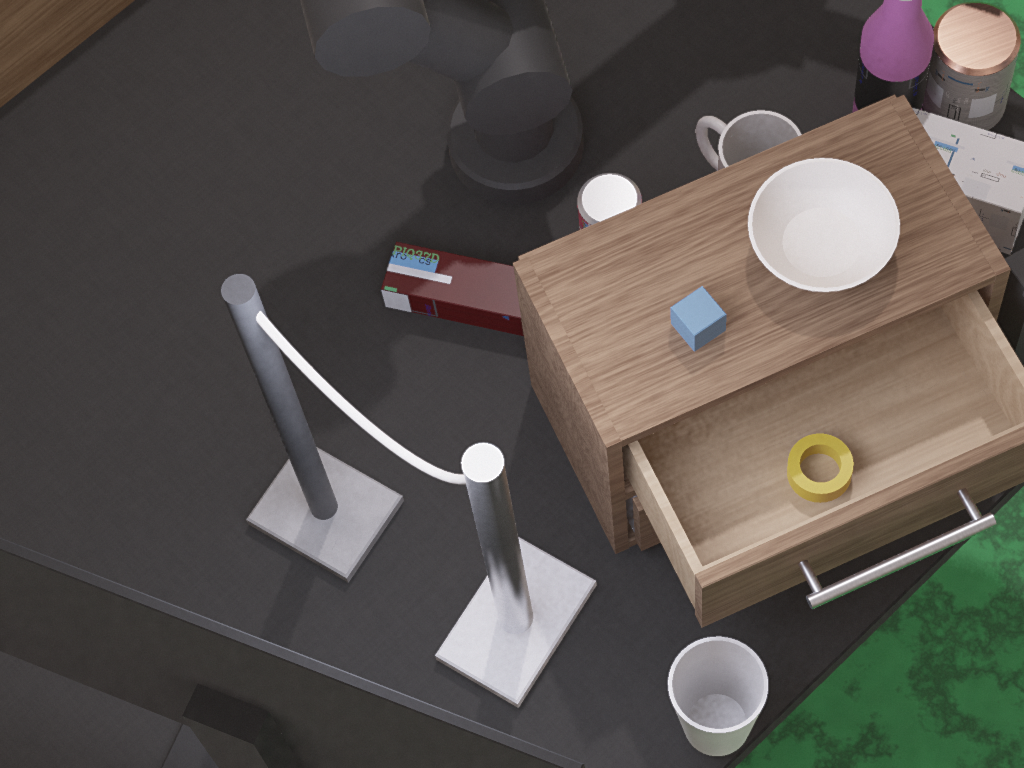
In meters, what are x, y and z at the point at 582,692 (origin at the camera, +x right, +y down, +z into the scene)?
(0.057, 0.249, 1.899)

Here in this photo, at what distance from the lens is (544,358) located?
1860mm

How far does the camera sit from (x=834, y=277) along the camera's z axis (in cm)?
177.5

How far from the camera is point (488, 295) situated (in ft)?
6.596

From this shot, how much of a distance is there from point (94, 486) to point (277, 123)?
37.9cm

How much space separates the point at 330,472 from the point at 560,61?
0.393m

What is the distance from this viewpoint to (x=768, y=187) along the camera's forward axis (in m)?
1.782

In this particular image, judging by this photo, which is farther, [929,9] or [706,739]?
[929,9]

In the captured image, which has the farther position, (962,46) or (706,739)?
(962,46)

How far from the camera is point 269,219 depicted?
2.098 m

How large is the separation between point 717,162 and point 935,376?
0.314 m

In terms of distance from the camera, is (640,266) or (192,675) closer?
(192,675)

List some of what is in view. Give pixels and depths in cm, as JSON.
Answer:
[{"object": "can", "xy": [972, 64], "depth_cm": 198.6}, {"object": "block", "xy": [698, 318], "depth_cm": 174.2}]

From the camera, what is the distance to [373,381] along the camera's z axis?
2.026m

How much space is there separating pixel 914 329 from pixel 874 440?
0.102 metres

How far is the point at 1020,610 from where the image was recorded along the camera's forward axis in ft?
8.409

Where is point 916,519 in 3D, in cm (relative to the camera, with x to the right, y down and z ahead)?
(30.7, 10.3, 178.2)

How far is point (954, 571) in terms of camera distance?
2.586 metres
